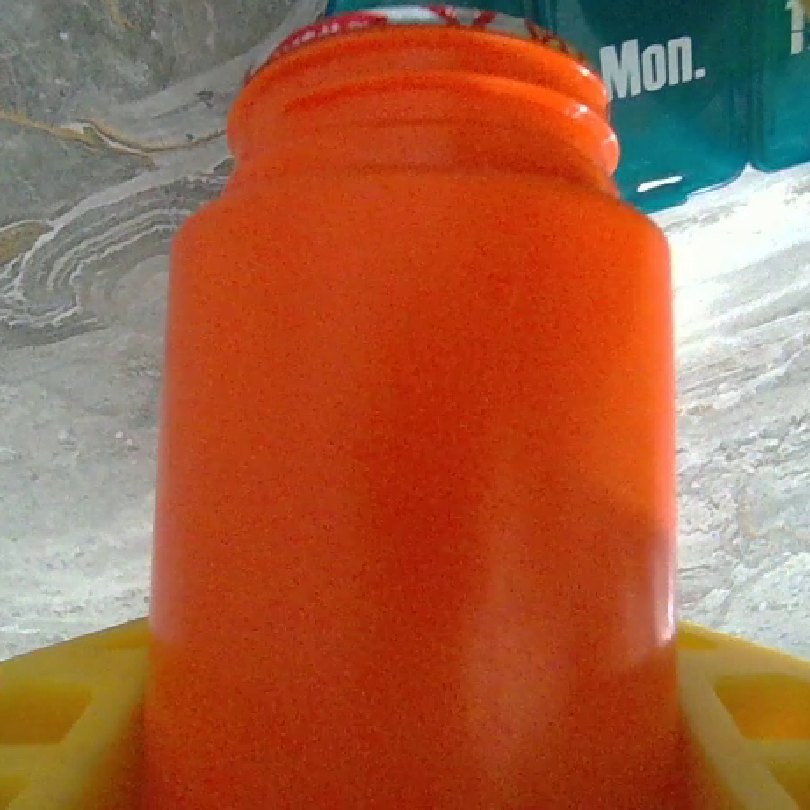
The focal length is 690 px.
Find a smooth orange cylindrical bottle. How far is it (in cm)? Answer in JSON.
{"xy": [415, 563], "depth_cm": 5.5}
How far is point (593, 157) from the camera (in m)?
0.07
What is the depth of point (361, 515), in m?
0.06
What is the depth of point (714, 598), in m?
0.18
